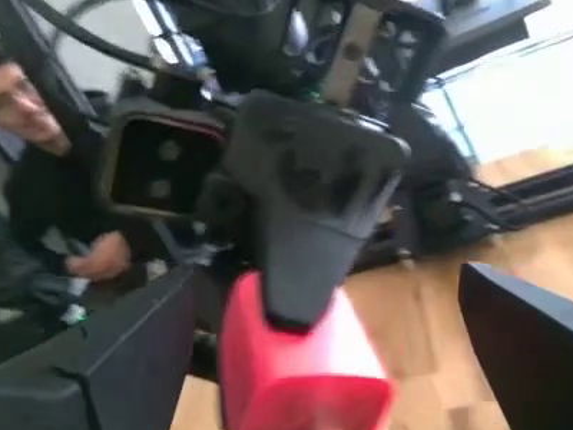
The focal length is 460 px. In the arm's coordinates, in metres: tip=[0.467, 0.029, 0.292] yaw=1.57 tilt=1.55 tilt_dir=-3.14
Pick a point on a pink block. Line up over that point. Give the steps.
Pink block: pixel (300, 364)
Going straight down, the gripper lands at: (363, 334)
Offset right in the picture ≈ -0.014 m
Offset up in the picture ≈ -0.012 m
Picture right, in the arm's axes = (cos(yaw), sin(yaw)) = (cos(1.57), sin(1.57)) = (0.001, 1.000)
Picture up, in the arm's axes = (-sin(yaw), cos(yaw)) = (-1.000, 0.001)
Move = offset right × picture right + offset up × picture up = -0.014 × (0.001, 1.000) + (-0.012) × (-1.000, 0.001) = (0.012, -0.014) m
Goal = tip + move = (0.467, 0.029) + (0.012, -0.014) = (0.479, 0.015) m
Distance to move = √(0.012² + (-0.014)²) = 0.018 m
Lined up before the move (within 0.02 m)? 0.018 < 0.02, so yes
